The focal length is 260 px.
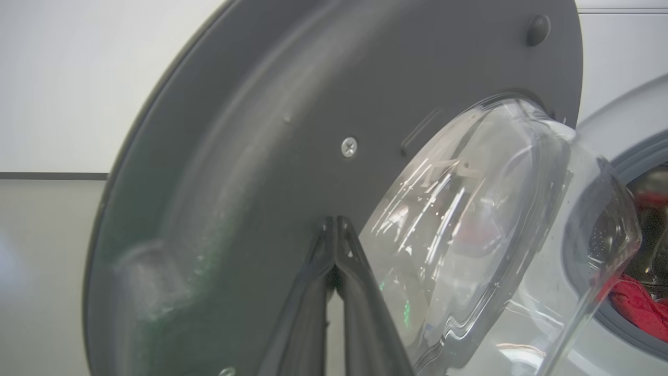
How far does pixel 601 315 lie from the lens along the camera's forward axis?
350mm

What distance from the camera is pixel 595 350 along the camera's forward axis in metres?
0.364

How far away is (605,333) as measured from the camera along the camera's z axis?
352 millimetres

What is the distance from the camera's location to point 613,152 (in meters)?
0.290

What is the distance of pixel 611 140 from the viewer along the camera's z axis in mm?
288

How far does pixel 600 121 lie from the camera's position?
0.291 meters
